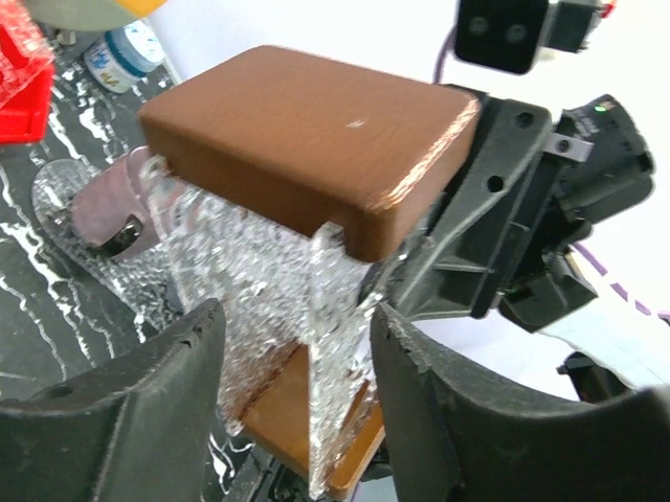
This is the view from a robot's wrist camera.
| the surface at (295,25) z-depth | 72 cm |
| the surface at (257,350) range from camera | 22 cm |
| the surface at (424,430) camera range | 8 cm |
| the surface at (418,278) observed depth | 17 cm |
